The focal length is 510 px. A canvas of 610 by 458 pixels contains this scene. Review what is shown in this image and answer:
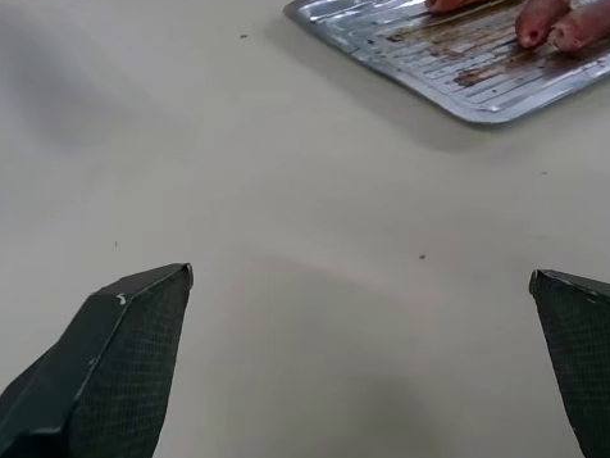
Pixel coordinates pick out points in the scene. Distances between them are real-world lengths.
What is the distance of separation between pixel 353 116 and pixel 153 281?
143mm

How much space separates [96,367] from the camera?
6.2 centimetres

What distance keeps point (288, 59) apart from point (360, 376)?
170mm

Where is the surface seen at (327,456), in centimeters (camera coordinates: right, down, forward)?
(0.5, 4.9, 10.6)

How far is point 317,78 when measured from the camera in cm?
23.0

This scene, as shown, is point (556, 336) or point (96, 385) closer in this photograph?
point (96, 385)

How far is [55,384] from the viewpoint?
60mm

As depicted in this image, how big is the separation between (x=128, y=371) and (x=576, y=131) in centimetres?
19.1

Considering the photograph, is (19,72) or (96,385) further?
(19,72)

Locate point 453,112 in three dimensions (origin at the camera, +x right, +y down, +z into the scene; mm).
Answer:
(59, -47, 202)

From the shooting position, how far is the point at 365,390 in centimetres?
11.9

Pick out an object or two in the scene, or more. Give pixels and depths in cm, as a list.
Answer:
- tray (365,33): 25.1 cm

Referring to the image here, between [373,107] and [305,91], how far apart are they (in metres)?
0.031

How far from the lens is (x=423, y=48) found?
24.2 cm

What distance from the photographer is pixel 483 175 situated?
0.585ft

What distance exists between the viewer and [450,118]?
0.203 m

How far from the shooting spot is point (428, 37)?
0.249 meters

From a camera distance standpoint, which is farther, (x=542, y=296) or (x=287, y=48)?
(x=287, y=48)
